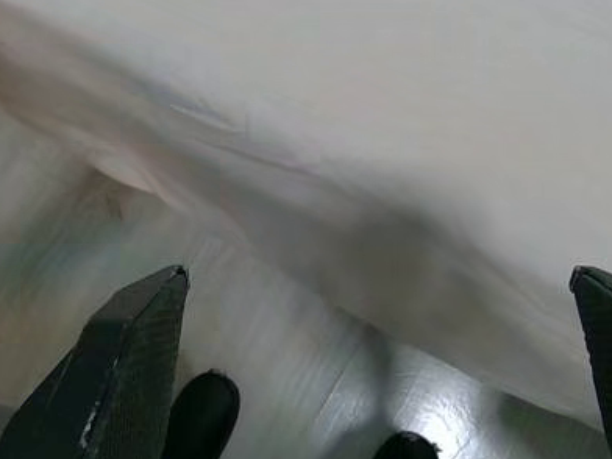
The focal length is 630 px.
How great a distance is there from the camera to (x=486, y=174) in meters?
0.229

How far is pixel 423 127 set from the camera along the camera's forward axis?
0.778ft

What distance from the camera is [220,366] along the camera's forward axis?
671 mm

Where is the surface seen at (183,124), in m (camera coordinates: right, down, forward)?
(-0.058, -0.050, 0.296)

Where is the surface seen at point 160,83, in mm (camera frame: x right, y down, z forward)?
(-65, -65, 281)

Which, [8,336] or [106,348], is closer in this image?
[106,348]

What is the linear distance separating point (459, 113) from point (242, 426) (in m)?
0.502

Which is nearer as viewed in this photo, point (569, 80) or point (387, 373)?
point (569, 80)

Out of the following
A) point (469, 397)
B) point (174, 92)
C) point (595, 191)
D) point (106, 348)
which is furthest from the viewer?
point (469, 397)

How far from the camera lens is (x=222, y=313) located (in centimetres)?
68.4

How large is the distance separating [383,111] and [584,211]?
8.2 cm

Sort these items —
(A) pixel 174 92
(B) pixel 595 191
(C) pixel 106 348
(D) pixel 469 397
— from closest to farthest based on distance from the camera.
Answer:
(C) pixel 106 348, (B) pixel 595 191, (A) pixel 174 92, (D) pixel 469 397

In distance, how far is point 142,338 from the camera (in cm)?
8.7

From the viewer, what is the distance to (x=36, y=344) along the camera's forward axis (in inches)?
27.59

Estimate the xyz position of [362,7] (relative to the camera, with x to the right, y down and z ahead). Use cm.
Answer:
(2.3, -9.0, 25.2)

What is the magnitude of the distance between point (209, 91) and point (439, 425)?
469 millimetres

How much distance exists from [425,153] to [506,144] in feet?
0.097

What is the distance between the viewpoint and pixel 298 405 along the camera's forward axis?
2.142ft

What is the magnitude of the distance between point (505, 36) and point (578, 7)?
0.097 feet

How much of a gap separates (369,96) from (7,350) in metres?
0.608

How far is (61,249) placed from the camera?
0.728 m

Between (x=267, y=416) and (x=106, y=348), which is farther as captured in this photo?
(x=267, y=416)

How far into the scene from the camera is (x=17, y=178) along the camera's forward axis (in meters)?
0.759
